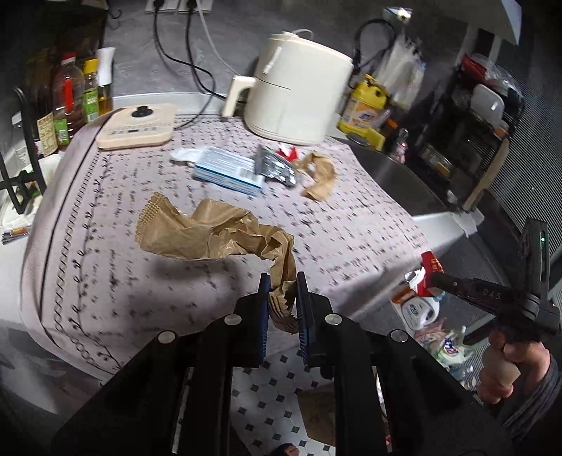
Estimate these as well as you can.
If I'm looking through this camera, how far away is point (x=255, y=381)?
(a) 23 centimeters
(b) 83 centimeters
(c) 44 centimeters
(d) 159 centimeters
b
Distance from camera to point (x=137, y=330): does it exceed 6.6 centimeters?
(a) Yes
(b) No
a
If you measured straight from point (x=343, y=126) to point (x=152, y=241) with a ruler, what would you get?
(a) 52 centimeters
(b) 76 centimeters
b
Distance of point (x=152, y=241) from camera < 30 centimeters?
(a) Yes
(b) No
a
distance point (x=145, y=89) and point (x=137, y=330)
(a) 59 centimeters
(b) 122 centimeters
a
